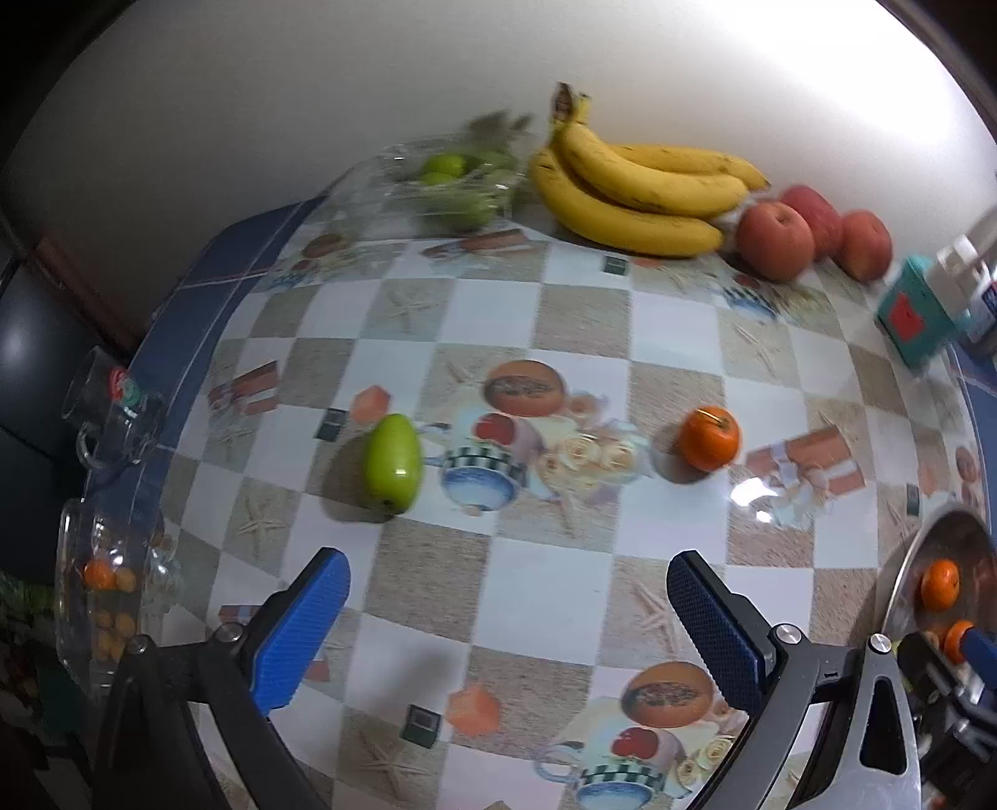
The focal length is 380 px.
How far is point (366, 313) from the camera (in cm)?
28.4
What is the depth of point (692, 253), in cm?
26.0
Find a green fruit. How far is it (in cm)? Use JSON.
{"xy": [392, 453], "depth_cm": 20.0}
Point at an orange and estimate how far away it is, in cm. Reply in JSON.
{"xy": [708, 434], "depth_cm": 18.2}
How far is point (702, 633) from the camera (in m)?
0.083
